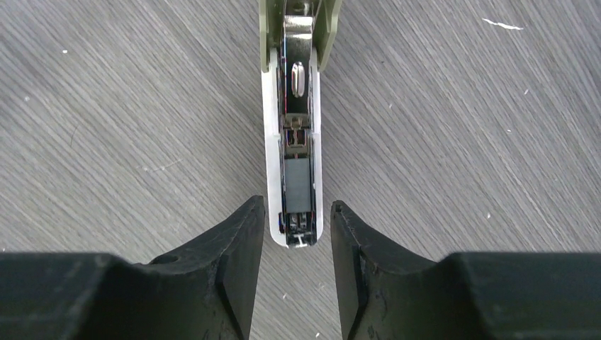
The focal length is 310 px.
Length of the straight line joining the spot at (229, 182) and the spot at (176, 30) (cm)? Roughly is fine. 8 centimetres.
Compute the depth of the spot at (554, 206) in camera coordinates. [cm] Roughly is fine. 20 centimetres.
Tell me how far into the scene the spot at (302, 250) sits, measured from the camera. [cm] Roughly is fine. 18 centimetres.
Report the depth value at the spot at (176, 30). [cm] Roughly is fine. 15 centimetres.
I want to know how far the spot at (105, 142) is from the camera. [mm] 159 millimetres.
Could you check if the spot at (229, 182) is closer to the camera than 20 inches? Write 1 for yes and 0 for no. 1
